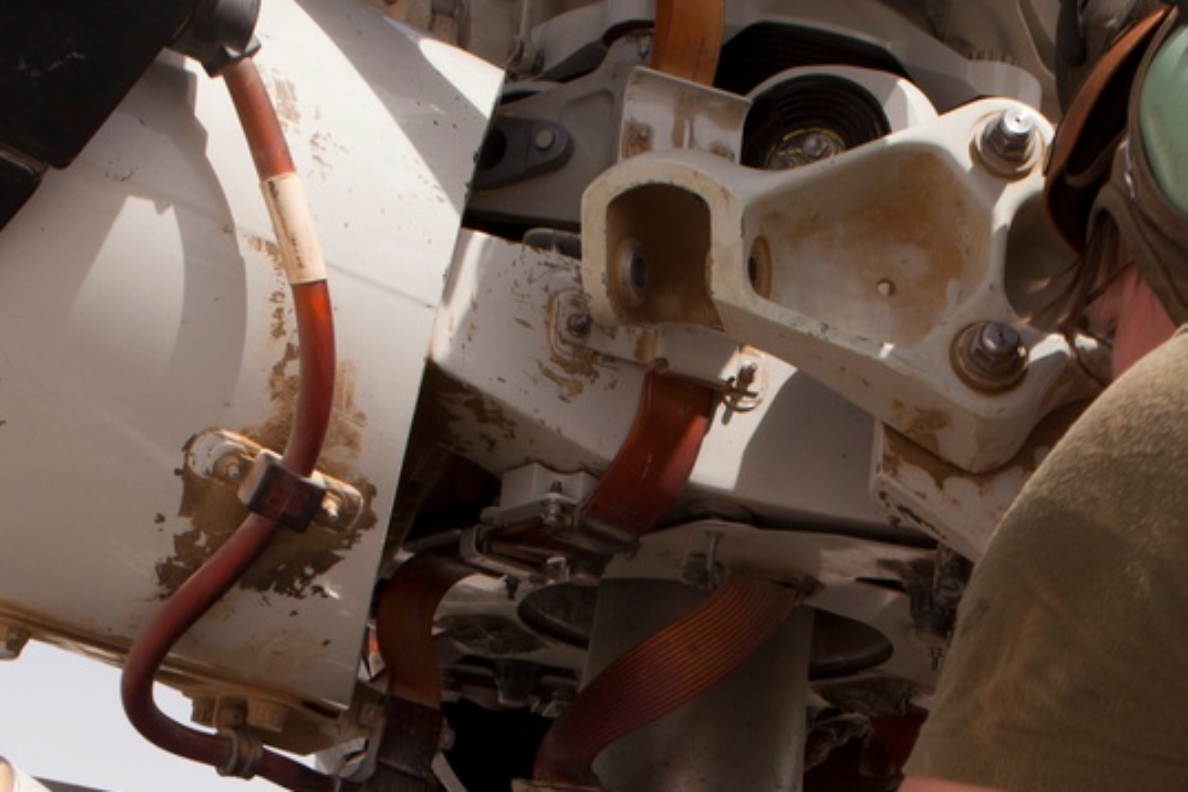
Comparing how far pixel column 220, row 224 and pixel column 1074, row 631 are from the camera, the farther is pixel column 220, row 224.
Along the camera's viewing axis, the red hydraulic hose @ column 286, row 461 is 1.61 m out.
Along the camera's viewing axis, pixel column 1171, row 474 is 1.02 m out.
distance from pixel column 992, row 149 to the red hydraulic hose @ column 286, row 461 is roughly 0.42 m
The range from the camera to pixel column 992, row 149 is 1.66 m.
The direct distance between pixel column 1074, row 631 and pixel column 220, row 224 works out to 0.73 m.
